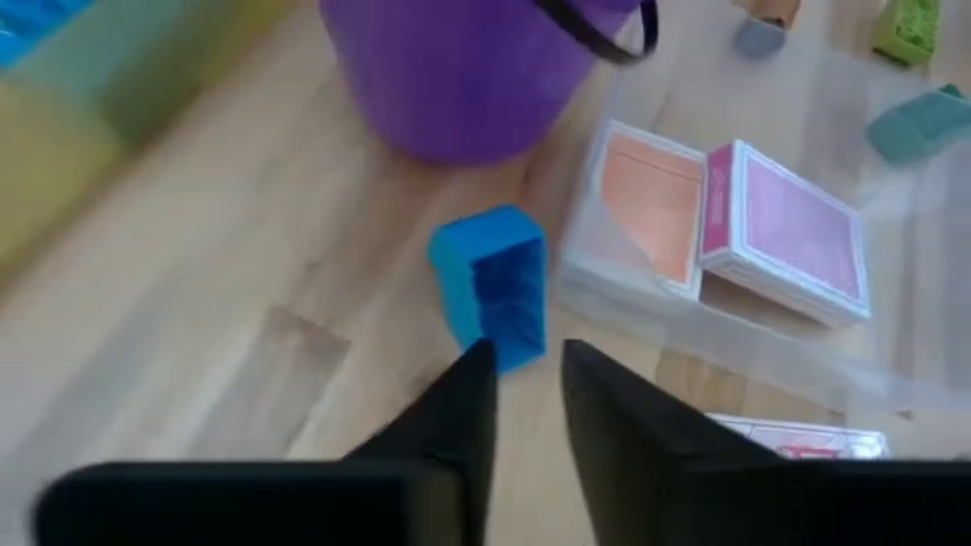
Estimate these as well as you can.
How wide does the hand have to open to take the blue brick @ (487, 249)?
0.042 m
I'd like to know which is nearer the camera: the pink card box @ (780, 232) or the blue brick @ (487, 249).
The blue brick
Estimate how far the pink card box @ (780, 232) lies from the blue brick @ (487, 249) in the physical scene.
0.154 m
